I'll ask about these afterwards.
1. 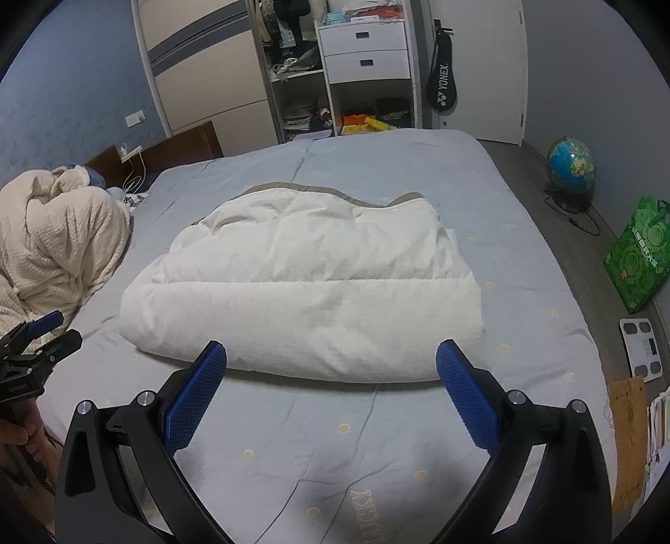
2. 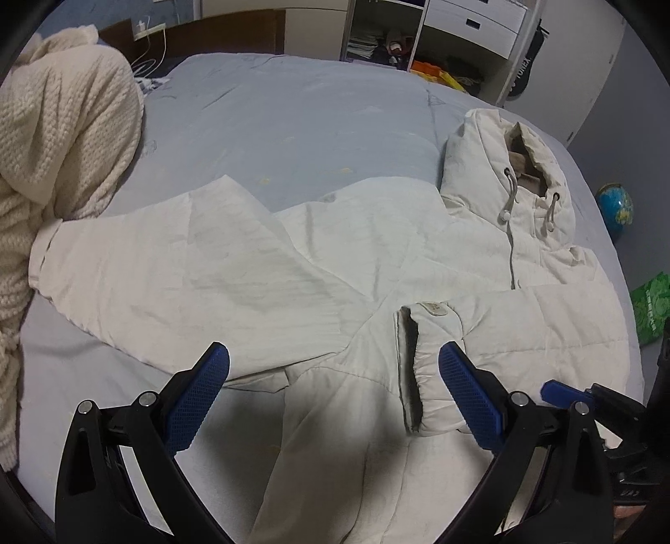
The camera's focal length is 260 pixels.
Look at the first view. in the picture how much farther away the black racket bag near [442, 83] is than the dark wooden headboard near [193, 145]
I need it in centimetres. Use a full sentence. With the dark wooden headboard near [193, 145] set to zero depth, the black racket bag near [442, 83] sits at 37.2 cm.
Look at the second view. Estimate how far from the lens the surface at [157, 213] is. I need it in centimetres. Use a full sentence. Looking through the camera, the surface at [157, 213] is about 23.9 cm away.
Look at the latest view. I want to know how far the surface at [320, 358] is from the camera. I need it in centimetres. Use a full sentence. Along the camera's viewing axis, the surface at [320, 358] is 18.3 cm out.
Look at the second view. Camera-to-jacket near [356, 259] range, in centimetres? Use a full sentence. The jacket near [356, 259] appears at a camera distance of 24.2 cm.
